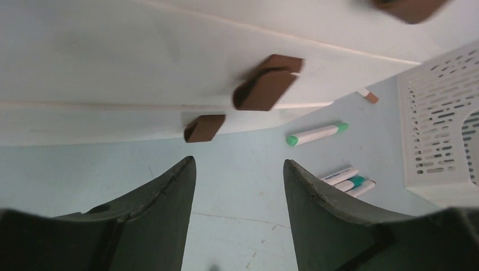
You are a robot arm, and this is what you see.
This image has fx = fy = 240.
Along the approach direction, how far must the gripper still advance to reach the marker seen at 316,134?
11.9 cm
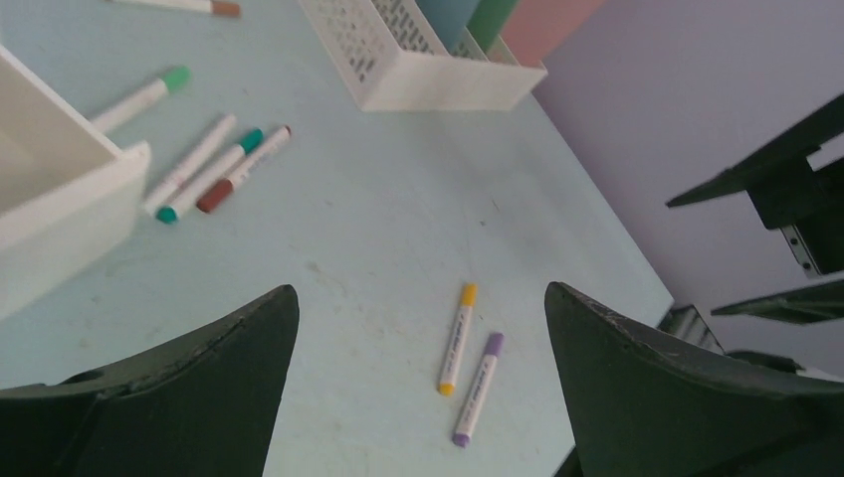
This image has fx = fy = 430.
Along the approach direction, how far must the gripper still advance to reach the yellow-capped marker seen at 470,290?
15.8 cm
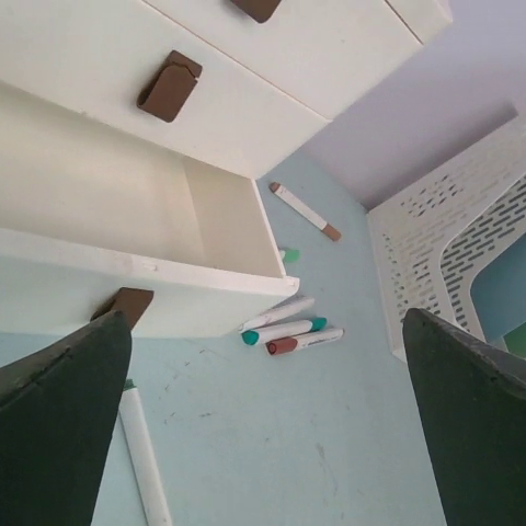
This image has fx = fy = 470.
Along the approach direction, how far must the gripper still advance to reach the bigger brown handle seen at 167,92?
15.3 cm
